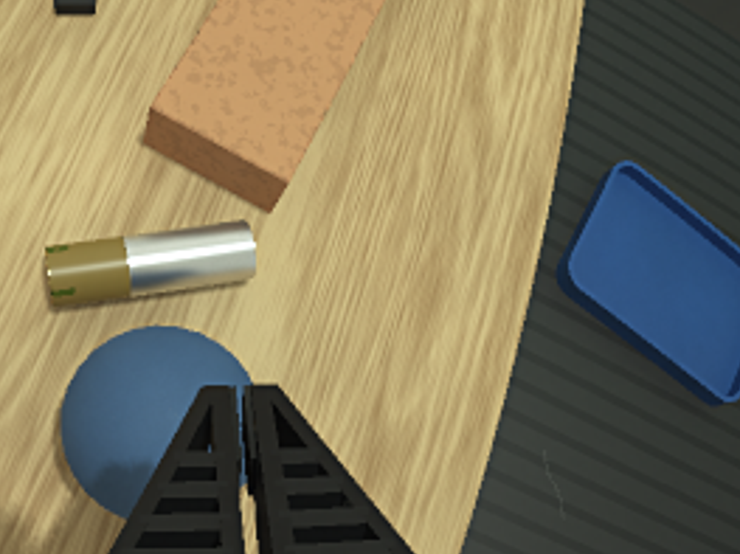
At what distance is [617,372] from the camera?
0.362 metres

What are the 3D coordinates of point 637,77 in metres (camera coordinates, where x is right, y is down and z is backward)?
(0.127, -0.089, -0.407)

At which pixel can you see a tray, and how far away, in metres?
(668, 285), 0.377 metres

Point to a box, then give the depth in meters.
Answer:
[282,37], 0.316 meters

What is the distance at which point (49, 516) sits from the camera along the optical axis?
0.920 ft

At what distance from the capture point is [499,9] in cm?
39.0

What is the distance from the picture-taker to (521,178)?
369 millimetres

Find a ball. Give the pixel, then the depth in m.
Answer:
[139, 406], 0.240 m

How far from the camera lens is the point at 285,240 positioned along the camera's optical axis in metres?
0.331

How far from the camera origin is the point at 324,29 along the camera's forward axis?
1.058 ft

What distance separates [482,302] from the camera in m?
0.349

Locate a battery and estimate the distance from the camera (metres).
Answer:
[150,262], 0.292 metres

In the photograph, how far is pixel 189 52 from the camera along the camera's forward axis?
30.4 cm
